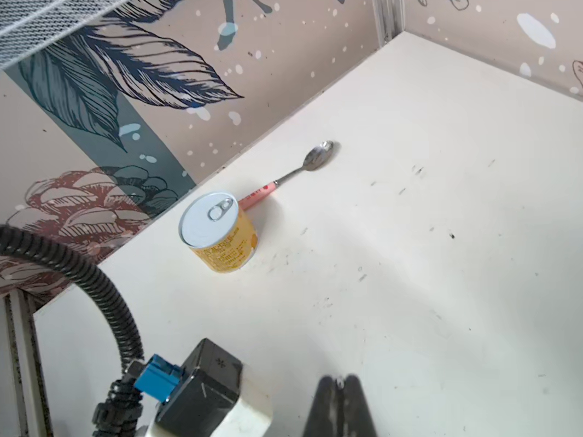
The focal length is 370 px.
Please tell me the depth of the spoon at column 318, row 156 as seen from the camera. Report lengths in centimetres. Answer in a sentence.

The spoon at column 318, row 156 lies at roughly 52.7 cm from the camera.

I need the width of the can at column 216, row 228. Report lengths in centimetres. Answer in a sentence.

The physical width of the can at column 216, row 228 comes out to 9.3 cm.

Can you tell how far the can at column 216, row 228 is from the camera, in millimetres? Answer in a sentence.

The can at column 216, row 228 appears at a camera distance of 423 mm.

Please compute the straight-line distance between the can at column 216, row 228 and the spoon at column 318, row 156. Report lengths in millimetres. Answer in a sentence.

The vector from the can at column 216, row 228 to the spoon at column 318, row 156 has a length of 174 mm.

